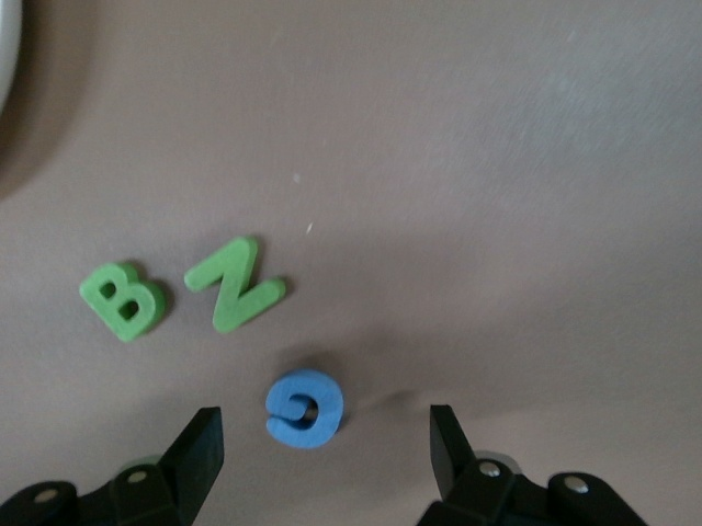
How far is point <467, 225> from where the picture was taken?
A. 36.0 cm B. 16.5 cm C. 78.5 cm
B
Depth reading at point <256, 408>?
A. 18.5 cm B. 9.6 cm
A
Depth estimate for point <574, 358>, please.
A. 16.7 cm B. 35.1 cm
A
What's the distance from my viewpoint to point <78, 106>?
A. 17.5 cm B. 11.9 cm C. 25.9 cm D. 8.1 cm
A
